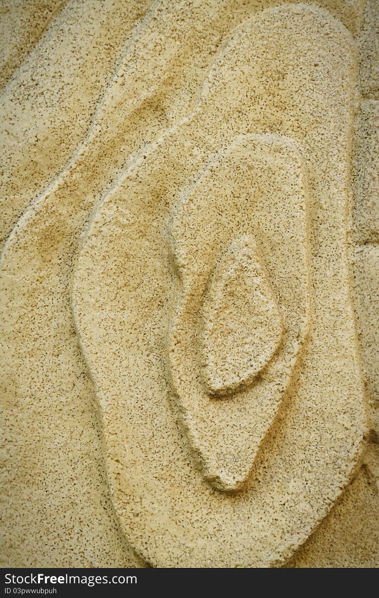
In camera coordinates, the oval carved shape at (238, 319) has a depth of seventy-seven centimetres.
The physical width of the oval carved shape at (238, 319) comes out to nine centimetres.
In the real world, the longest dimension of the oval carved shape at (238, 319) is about eighteen centimetres.
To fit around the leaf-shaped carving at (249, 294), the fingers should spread fourteen centimetres.
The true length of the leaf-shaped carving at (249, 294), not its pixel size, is forty centimetres.
